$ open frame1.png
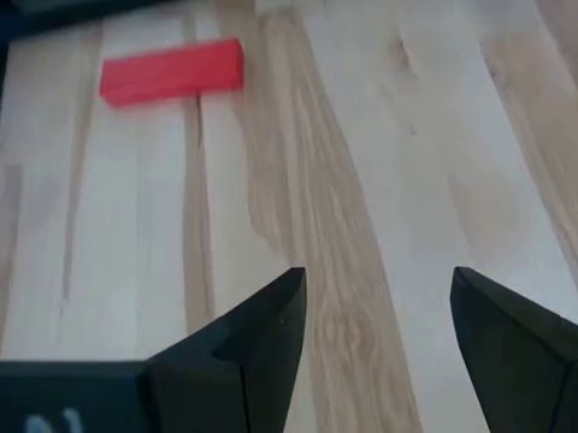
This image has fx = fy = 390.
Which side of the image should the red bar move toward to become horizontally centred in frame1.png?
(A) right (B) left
(A) right
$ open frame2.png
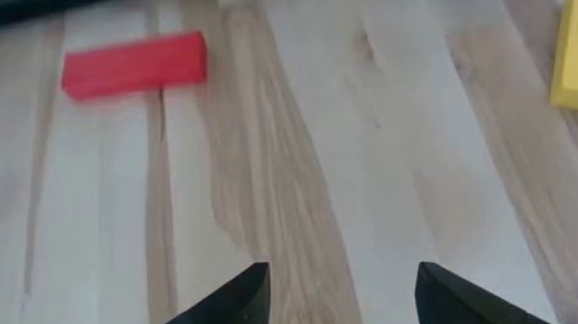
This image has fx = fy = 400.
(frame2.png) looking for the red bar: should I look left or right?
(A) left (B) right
(A) left
